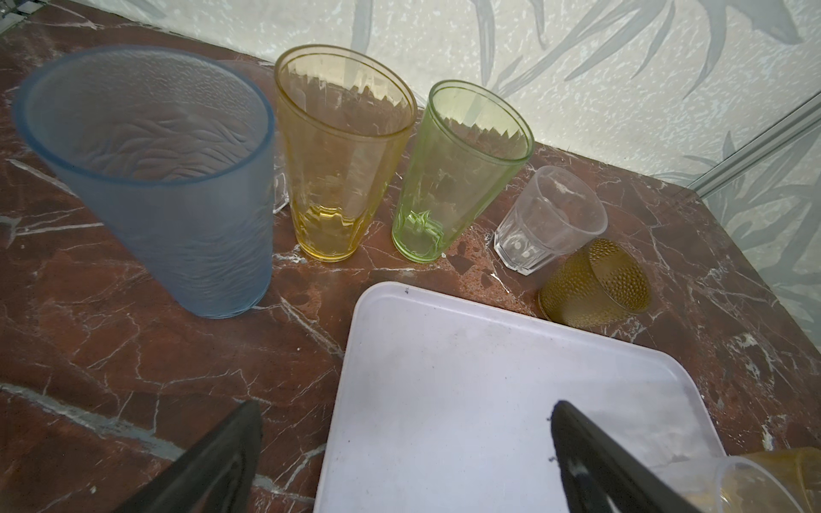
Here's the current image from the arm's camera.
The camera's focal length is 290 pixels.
Say the dimpled amber tumbler at (597,291) is blown leftward. Does it drift toward the edge or the middle of the image? Format: JSON
Answer: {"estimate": "the middle"}
If this photo were mirrored horizontally, would the dimpled amber tumbler at (597,291) appear to the left or right of the tall pale-green tumbler at (454,178)? Format: JSON
Answer: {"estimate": "left"}
